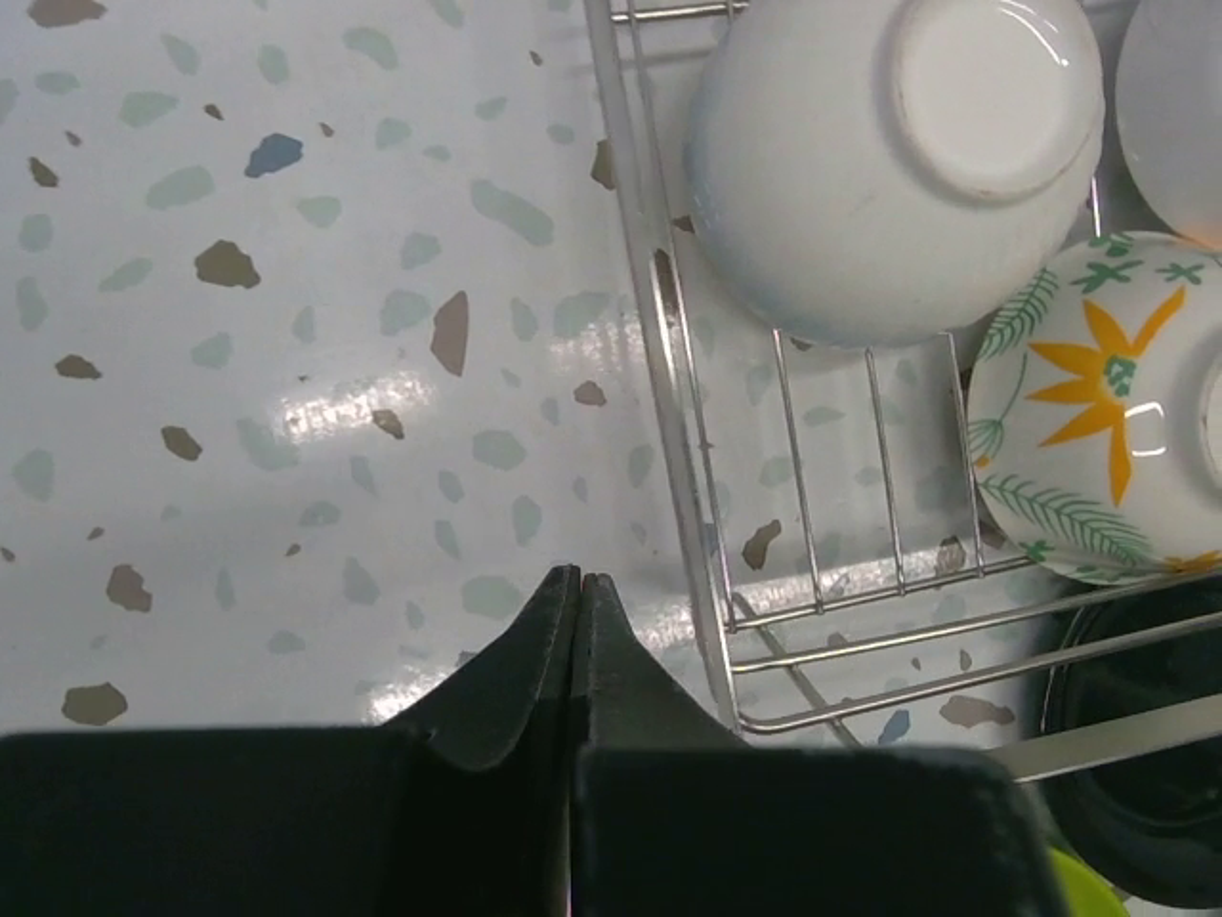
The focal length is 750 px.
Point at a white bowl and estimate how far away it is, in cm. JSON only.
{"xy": [1096, 383], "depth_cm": 21.9}
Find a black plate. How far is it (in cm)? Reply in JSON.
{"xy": [1142, 816], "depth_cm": 28.4}
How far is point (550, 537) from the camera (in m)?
0.257
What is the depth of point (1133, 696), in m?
0.287
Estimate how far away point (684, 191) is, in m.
0.257
